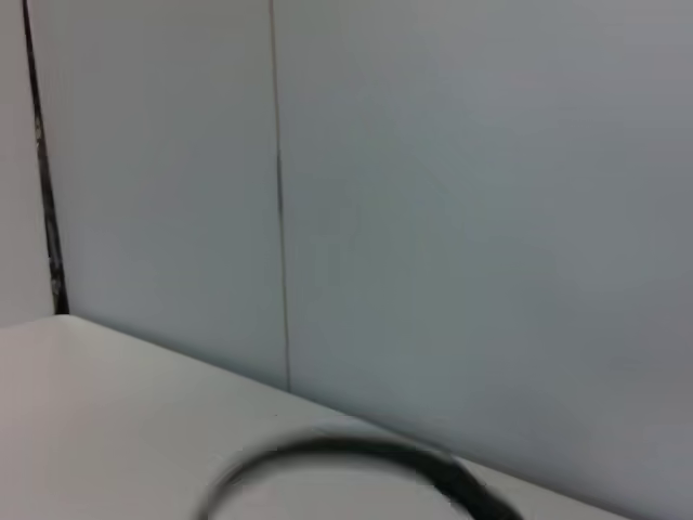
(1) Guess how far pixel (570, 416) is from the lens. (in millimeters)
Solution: Close to 437 mm.
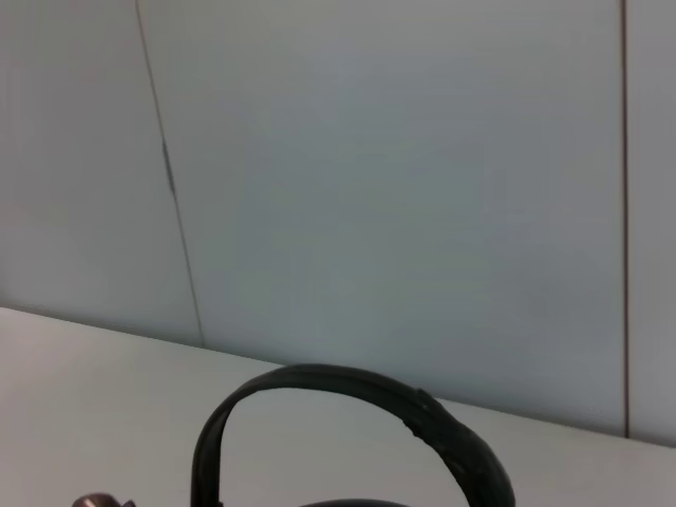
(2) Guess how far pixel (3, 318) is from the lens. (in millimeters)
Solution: Close to 814 mm.
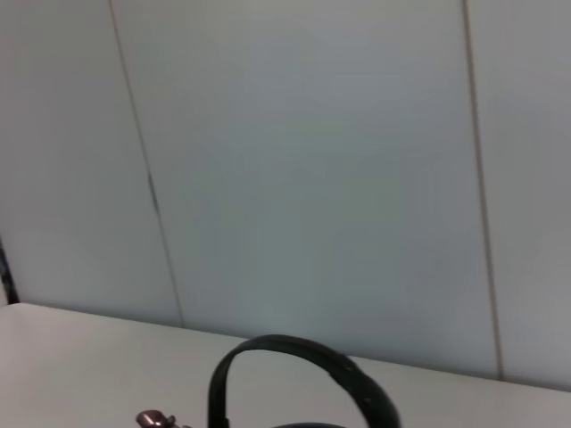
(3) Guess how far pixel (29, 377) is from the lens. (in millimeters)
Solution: Close to 632 mm.
